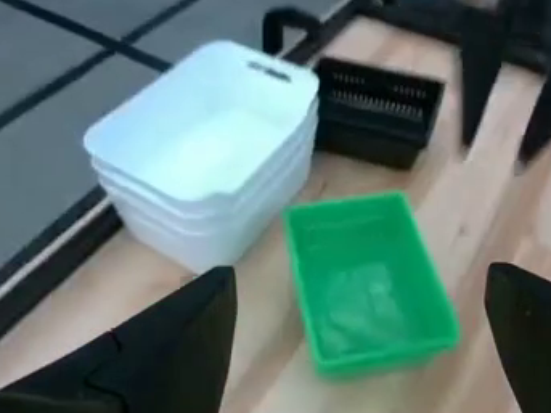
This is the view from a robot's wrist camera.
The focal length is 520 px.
Operator: Could you estimate how far the surface at (540, 68) is from the camera? A rough figure will do. Tell me briefly.
Robot: The surface at (540, 68) is at a depth of 70 centimetres.
Operator: What's the z-distance of the surface at (545, 360) from the camera? A rough figure will do. Use a full sentence.
Robot: The surface at (545, 360) lies at roughly 8 centimetres from the camera.
Operator: Check whether the distance from the camera to the surface at (97, 0) exceeds 100 centimetres. (Y/N)
Robot: Y
Operator: Distance of the surface at (155, 105) relative to the surface at (518, 278)? A rough figure will do. Use a full sentence.
Robot: Measured in 3D, the distance from the surface at (518, 278) to the surface at (155, 105) is 46 centimetres.
Operator: Along the optical axis, what's the offset from the surface at (169, 397) to the surface at (155, 105)? A rough figure will do. Use a full sentence.
Robot: From the camera, the surface at (155, 105) is more distant than the surface at (169, 397) by 43 centimetres.
Operator: checking depth order, the surface at (518, 278) or the surface at (347, 312) nearer the camera? Use a full sentence.
Robot: Of the surface at (518, 278) and the surface at (347, 312), nearest the camera position is the surface at (518, 278).
